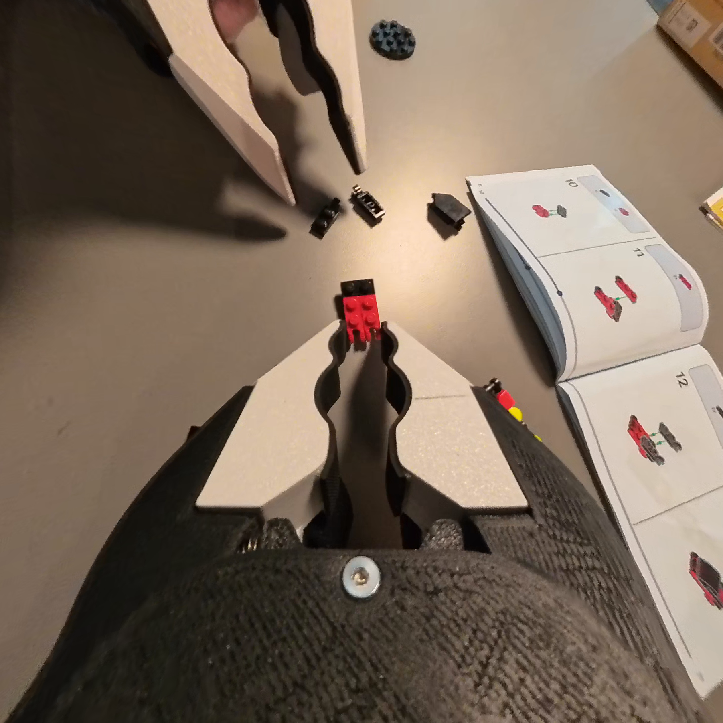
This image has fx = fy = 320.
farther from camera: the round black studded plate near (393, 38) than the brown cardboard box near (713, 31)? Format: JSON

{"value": false}

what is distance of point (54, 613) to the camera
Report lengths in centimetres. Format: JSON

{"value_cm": 11.1}

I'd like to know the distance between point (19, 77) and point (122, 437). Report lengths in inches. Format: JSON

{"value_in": 7.7}

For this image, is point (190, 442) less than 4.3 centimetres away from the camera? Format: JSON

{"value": false}

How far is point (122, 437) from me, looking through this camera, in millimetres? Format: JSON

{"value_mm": 128}

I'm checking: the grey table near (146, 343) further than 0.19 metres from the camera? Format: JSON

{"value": false}

